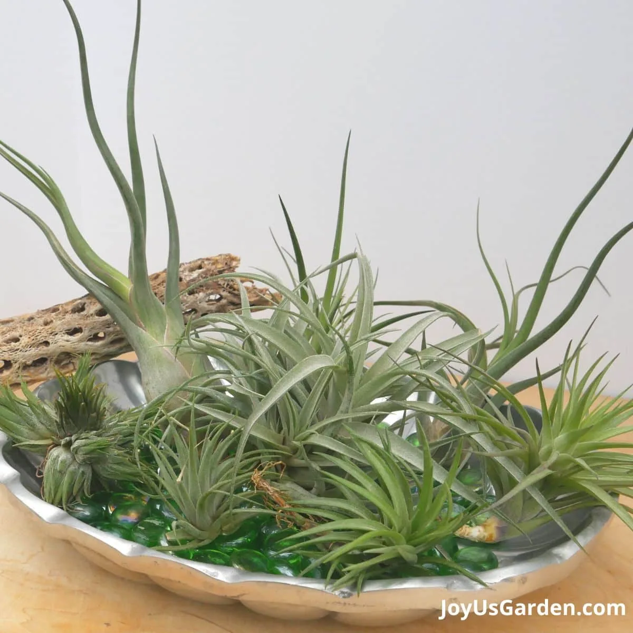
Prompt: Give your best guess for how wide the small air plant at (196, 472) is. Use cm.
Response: Approx. 5.6 cm

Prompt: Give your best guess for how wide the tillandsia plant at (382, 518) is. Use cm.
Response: Approx. 7.0 cm

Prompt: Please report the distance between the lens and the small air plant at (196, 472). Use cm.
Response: Approx. 39.4 cm

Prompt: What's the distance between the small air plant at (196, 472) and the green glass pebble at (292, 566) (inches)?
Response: Approx. 1.9 in

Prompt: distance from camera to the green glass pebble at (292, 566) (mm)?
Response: Approx. 394 mm

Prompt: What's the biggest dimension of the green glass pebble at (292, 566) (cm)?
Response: Approx. 2.1 cm

